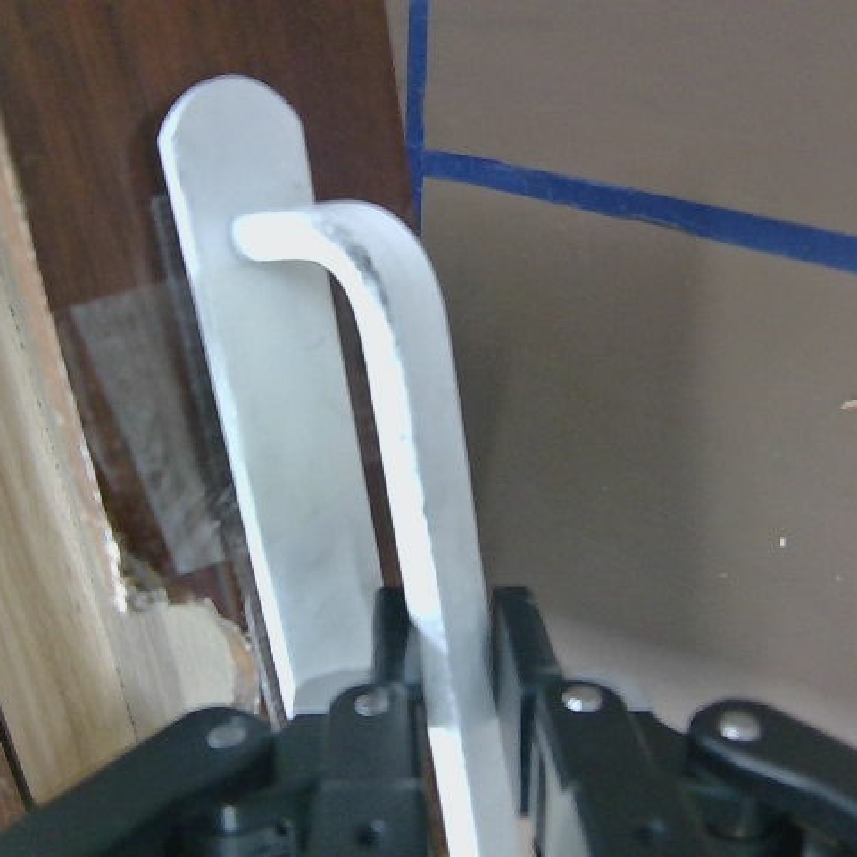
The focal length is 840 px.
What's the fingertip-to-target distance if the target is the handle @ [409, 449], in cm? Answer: 5.0 centimetres
